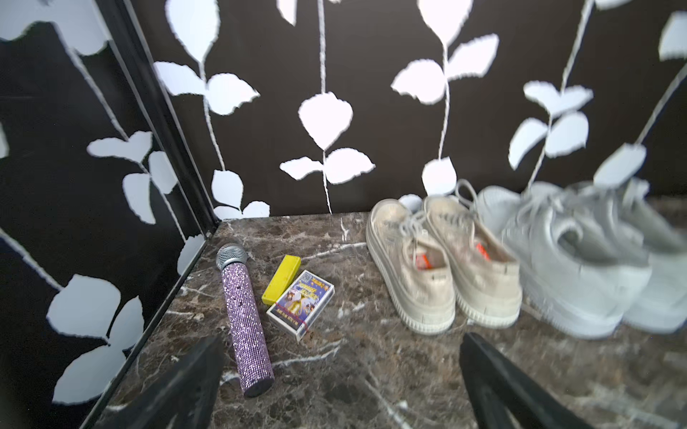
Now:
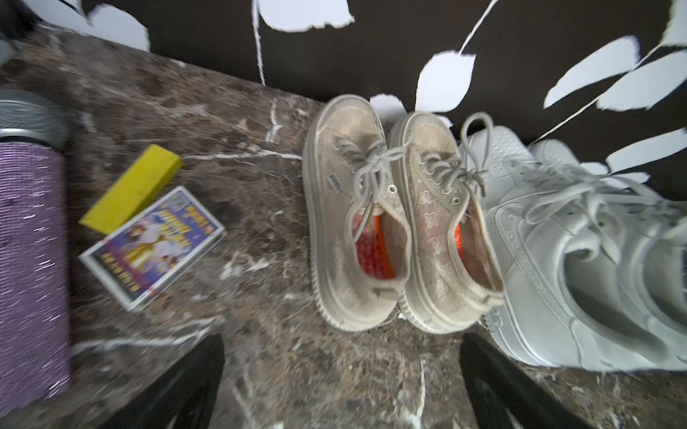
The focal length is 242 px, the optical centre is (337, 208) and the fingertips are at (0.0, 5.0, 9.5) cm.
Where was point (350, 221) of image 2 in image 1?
[405, 251]
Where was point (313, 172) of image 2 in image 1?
[376, 242]
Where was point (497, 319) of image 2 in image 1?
[548, 304]
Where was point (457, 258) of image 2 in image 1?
[480, 256]
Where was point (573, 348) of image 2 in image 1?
[596, 292]
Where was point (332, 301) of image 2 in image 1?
[411, 303]
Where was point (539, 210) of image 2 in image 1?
[526, 218]
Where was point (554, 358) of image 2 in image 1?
[596, 308]
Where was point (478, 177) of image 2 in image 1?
[475, 211]
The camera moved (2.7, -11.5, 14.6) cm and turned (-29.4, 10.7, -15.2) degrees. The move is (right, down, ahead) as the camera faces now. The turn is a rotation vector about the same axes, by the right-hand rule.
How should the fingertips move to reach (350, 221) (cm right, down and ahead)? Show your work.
In image 1: (405, 251)
Lens distortion: small
Corrected for the turn = (405, 251) rotated by (29.4, -10.7, 15.2) degrees = (362, 136)
Parallax in y = 136 - 221 = -85 px
Pixels from centre = 136 - 208 = -72 px
Depth = (focal length × move down - pixels from centre × move ahead) / parallax = (242 × (-11.5) - (-72) × 14.6) / (-85) = (-2783 - (-1051.2)) / (-85) = -1731.8 / (-85) = 20.4 cm
Right of the camera = (x - centre x) × depth / focal length = (350 - 337) × 20.4 / 242 = 1.1 cm
Down from the camera = (y - centre y) × depth / focal length = (221 - 208) × 20.4 / 242 = 1.1 cm
Offset = (right, down, depth) - fingertips = (1.1, 1.1, 20.4) - (0.0, 5.0, 9.5) = (1.1, -3.9, 10.9) cm
Between the fingers? no
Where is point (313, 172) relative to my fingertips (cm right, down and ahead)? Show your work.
In image 1: (376, 242)
Lens distortion: small, but non-square pixels can throw off triangulation
Depth ≈ 25.2 cm
Right of the camera ≈ -2.4 cm
Down from the camera ≈ -3.5 cm
Offset = (right, down, depth) - fingertips = (-2.4, -3.5, 25.2) - (0.0, 5.0, 9.5) = (-2.4, -8.5, 15.7) cm
Between the fingers? no
